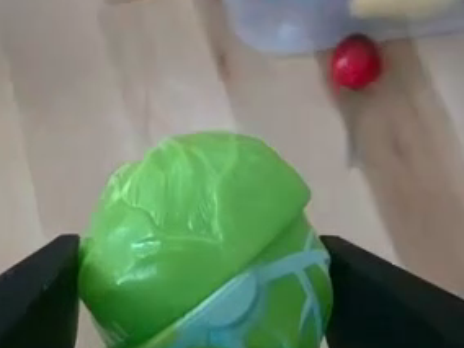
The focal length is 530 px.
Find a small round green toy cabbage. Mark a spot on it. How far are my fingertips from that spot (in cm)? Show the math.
Where the fingertips would meet: at (210, 264), depth ~ 11.0 cm
Small round green toy cabbage: at (206, 283), depth ~ 8.4 cm
Forward = object depth - fingertip depth = 8.4 - 11.0 = -2.6 cm
Right of the fingertips ~ -0.3 cm
Down from the fingertips ~ -0.1 cm
Total distance = sqrt(forward**2 + right**2 + down**2) = sqrt((-2.6)**2 + (-0.3)**2 + (-0.1)**2) = 2.6 cm
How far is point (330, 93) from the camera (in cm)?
22.2
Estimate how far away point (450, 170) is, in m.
0.211
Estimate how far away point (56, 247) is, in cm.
9.8
